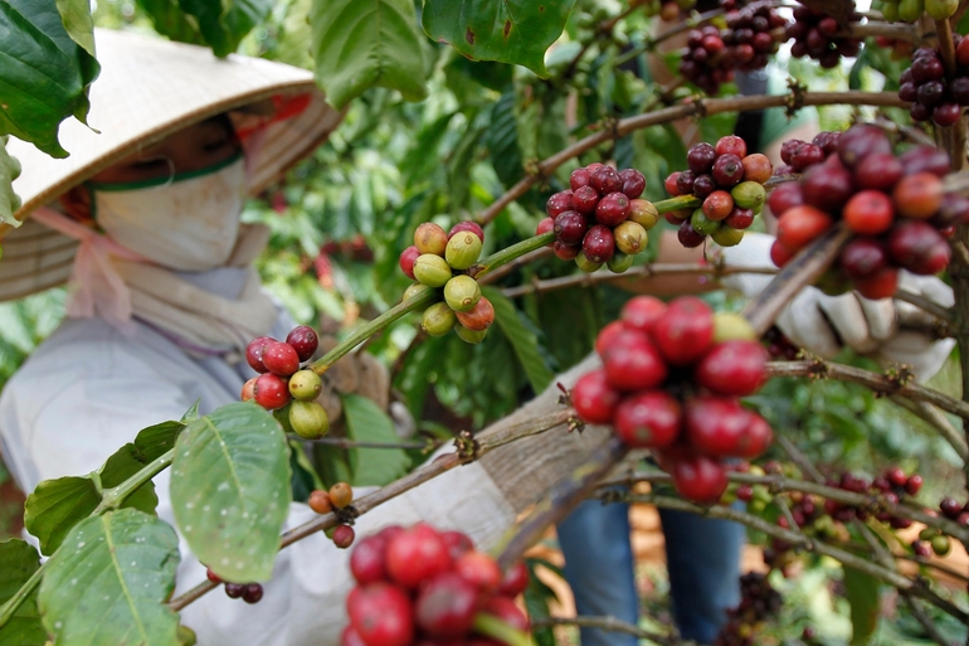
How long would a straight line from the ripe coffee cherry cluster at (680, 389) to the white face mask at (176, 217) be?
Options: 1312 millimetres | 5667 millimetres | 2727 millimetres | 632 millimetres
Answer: 632 millimetres
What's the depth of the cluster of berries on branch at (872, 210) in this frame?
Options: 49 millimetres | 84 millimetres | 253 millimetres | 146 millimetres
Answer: 253 millimetres
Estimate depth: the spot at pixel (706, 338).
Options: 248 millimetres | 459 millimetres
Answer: 248 millimetres
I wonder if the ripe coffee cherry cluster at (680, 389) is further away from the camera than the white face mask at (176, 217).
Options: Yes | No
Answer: No
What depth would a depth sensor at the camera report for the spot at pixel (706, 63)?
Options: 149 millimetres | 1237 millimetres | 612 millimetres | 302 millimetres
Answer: 612 millimetres
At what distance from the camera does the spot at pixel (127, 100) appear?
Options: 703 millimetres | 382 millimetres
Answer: 703 millimetres
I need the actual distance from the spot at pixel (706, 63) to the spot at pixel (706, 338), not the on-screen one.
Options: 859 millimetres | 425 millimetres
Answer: 425 millimetres
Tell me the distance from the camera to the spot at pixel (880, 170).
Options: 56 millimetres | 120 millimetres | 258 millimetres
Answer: 258 millimetres
